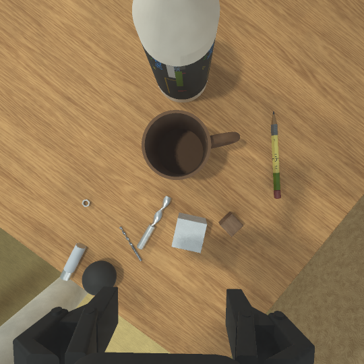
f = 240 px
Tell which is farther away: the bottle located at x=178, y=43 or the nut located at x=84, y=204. the nut
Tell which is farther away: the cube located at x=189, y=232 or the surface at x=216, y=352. the surface at x=216, y=352
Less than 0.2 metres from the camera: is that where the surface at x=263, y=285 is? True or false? false
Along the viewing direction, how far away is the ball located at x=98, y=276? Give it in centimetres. 30.5 centimetres
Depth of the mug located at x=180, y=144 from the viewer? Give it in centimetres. 32.7 centimetres
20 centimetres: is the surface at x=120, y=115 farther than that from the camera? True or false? true
